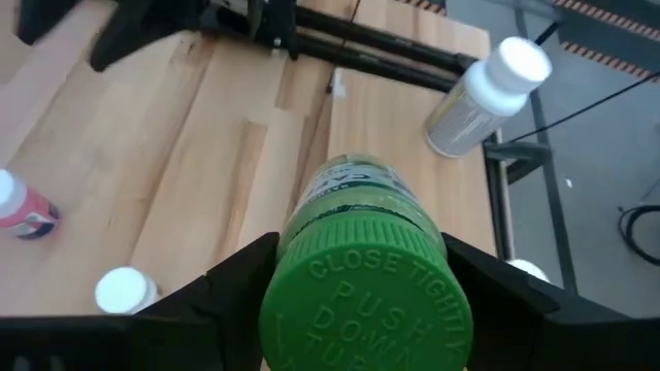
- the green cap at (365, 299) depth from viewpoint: 64 millimetres
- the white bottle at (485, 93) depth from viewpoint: 320 millimetres
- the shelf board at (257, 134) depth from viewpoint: 405 millimetres
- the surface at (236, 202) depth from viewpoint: 365 millimetres
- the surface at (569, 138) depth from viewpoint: 1818 millimetres
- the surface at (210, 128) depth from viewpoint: 394 millimetres
